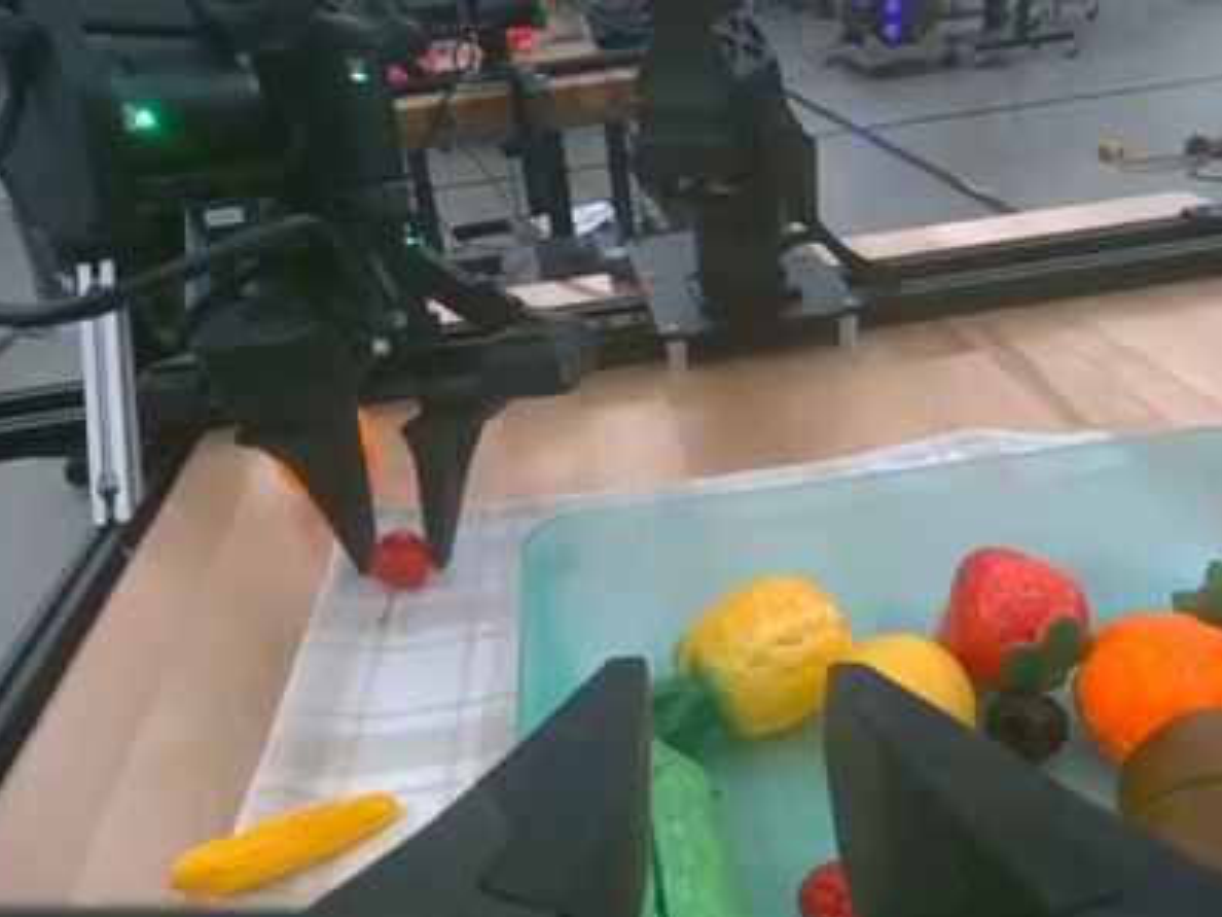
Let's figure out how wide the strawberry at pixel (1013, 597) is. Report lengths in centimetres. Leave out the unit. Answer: 4.1
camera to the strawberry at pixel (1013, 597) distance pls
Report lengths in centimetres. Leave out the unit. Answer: 30.3
